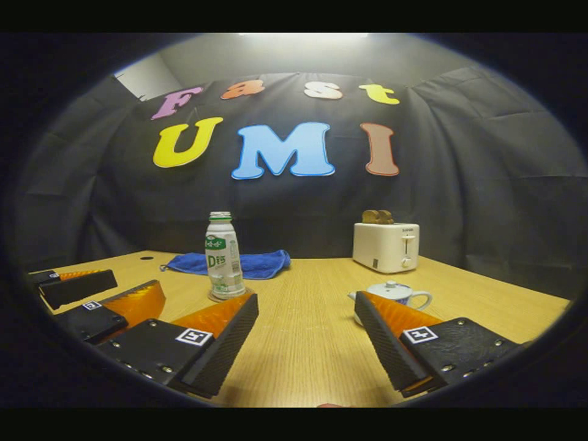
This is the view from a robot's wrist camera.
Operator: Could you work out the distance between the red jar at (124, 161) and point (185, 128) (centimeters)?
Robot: not in this picture
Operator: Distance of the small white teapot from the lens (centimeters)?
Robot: around 19.7 cm
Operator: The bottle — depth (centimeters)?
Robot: around 30.4 cm
